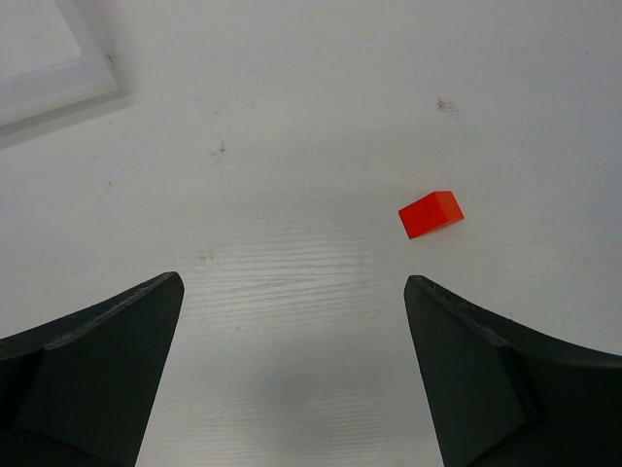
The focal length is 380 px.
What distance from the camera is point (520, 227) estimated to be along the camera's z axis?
0.989ft

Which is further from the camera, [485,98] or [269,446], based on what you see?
[485,98]

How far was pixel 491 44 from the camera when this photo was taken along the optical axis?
0.34m

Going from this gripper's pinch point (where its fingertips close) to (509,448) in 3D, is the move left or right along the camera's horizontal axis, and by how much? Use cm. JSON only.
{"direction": "right", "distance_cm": 4.7}

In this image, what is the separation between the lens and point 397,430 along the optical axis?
27.2 cm

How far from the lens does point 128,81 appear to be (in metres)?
0.33

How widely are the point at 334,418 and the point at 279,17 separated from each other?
33.8 cm

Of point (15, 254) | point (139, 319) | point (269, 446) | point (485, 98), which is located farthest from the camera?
point (485, 98)

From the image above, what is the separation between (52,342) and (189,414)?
0.731ft

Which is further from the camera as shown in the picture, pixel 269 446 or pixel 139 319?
pixel 269 446

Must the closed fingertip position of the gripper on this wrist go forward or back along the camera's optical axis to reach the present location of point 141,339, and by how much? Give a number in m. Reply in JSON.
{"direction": "back", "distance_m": 0.034}

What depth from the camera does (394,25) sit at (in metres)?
0.34

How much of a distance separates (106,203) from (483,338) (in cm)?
30.3

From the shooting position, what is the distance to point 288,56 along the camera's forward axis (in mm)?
332

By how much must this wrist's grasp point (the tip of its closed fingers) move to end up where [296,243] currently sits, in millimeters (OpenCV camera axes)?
(-2, -14, 149)

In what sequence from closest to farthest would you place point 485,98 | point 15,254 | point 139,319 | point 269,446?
point 139,319 → point 269,446 → point 15,254 → point 485,98

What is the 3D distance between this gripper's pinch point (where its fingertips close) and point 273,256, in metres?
0.15

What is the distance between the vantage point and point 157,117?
12.60 inches

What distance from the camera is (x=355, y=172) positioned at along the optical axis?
1.019 ft

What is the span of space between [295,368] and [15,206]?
260 mm

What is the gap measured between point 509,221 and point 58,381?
313mm

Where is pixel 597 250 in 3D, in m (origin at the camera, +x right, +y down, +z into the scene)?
(0.230, 0.009, 0.298)

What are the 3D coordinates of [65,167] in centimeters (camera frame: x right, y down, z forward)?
(-20.0, -5.9, 31.1)

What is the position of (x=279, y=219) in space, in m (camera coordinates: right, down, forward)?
(-0.022, -0.016, 0.303)

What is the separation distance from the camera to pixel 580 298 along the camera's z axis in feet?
0.95

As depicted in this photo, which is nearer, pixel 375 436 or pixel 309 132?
pixel 375 436

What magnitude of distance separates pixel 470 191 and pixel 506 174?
0.03m
